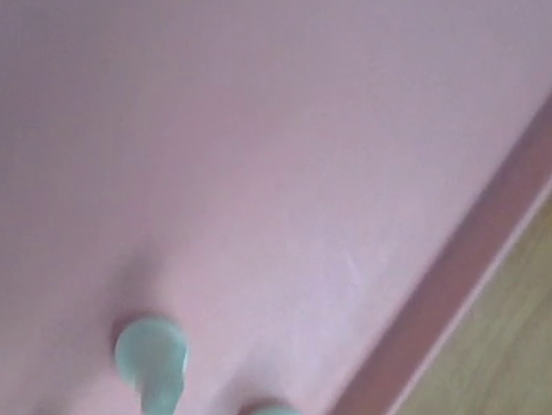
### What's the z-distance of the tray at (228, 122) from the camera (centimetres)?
Approximately 15.6 cm.

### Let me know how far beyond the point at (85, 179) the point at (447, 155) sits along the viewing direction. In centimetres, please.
Approximately 2.8 cm.

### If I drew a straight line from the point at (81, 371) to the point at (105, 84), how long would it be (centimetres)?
Approximately 6.8 cm.

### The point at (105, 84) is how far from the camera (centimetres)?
Approximately 14.7 cm.

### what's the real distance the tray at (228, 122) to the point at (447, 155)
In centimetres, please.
Approximately 5.8 cm.

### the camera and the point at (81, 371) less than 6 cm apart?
No.

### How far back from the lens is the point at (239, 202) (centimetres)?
Approximately 15.8 cm.

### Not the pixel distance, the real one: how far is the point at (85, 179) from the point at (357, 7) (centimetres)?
Approximately 7.7 cm.

